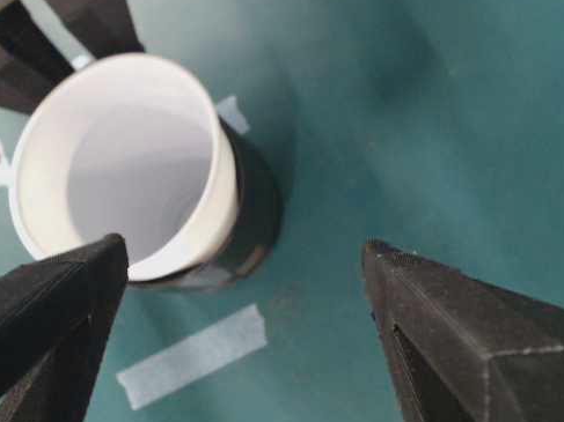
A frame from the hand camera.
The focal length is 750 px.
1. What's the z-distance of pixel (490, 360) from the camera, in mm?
Its depth is about 91 millimeters.
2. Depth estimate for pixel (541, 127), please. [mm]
310 millimeters, roughly.
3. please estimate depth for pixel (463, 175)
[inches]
I'd estimate 12 inches.
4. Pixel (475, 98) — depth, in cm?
That's 32 centimeters.
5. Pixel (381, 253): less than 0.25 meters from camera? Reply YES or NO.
YES
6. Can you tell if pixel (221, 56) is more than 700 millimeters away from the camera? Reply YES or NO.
NO
